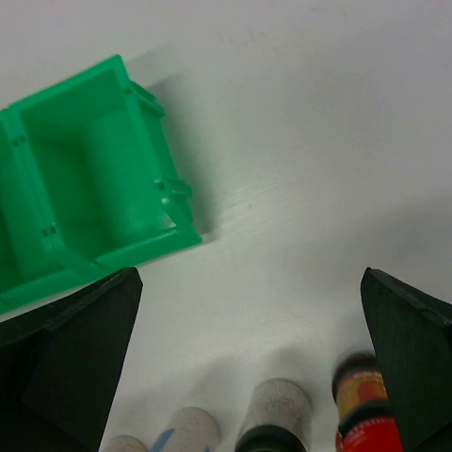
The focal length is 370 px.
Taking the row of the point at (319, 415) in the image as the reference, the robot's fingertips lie above it.
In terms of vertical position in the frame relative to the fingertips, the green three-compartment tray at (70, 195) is further up.
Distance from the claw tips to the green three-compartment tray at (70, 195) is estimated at 0.286m.
